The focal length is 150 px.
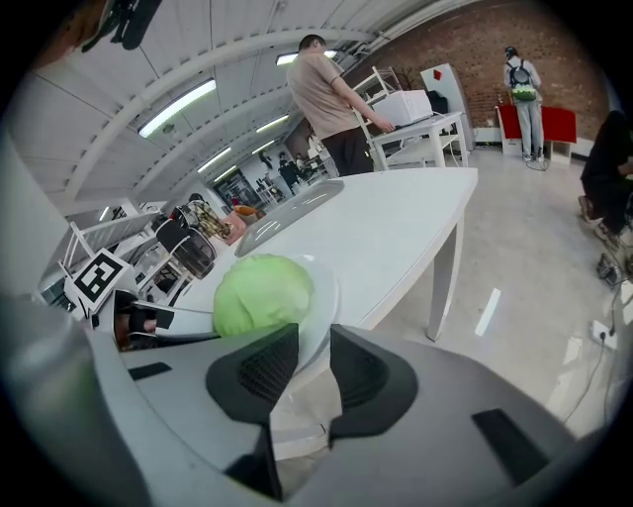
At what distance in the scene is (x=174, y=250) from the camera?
374mm

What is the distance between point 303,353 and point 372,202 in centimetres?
24.1

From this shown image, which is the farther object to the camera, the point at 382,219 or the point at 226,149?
the point at 226,149

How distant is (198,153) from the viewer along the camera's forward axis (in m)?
3.122

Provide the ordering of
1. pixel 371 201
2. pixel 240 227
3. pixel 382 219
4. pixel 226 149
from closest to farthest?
pixel 382 219 < pixel 371 201 < pixel 240 227 < pixel 226 149

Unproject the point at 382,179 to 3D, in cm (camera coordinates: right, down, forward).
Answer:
(15.4, -15.7, 28.7)

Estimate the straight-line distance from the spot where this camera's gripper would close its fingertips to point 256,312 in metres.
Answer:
0.039

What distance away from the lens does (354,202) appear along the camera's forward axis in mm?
273

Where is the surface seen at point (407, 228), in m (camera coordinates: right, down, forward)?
(0.113, -0.028, 0.156)

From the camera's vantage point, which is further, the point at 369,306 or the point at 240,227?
the point at 240,227

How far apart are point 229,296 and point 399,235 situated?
0.610 ft

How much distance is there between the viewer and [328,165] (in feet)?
10.172

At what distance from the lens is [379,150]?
102.3 cm

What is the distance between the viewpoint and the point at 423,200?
0.173 meters

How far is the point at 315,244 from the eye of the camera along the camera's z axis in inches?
9.23

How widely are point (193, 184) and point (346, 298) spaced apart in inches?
257.00

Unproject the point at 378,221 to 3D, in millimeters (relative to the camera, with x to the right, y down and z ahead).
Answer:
(93, -43, 194)

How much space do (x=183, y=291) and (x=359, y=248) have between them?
705 millimetres

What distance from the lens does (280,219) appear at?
1.442 ft

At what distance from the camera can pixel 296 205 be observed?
1.532ft

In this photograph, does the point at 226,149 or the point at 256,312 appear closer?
the point at 256,312

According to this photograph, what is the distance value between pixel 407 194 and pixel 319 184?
1.277 ft

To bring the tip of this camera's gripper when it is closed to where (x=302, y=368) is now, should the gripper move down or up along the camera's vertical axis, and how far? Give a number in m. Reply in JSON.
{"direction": "down", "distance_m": 0.040}

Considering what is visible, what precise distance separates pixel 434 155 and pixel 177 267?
414.7 cm

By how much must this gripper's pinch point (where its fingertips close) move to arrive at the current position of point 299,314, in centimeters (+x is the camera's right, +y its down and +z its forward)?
(-0.4, 0.2, 1.9)

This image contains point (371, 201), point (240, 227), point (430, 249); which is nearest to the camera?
point (430, 249)

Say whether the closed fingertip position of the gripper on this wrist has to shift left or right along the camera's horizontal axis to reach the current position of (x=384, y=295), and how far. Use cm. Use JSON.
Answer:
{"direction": "right", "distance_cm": 6.9}
